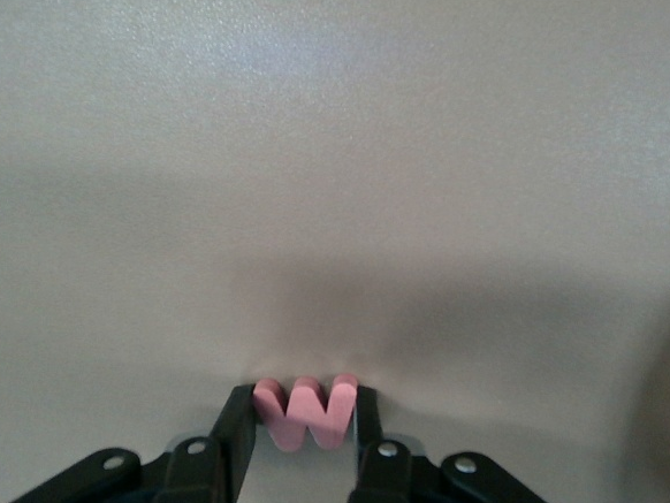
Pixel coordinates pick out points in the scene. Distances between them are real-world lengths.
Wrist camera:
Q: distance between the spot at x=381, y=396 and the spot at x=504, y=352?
Approx. 1.8 in

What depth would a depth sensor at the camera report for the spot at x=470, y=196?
Approx. 5.6 in

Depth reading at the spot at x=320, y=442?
Approx. 6.0 in

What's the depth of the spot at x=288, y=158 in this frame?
Approx. 5.7 in

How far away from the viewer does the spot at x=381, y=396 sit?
Approx. 6.1 in

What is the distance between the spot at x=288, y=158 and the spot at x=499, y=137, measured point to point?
Approx. 2.6 in

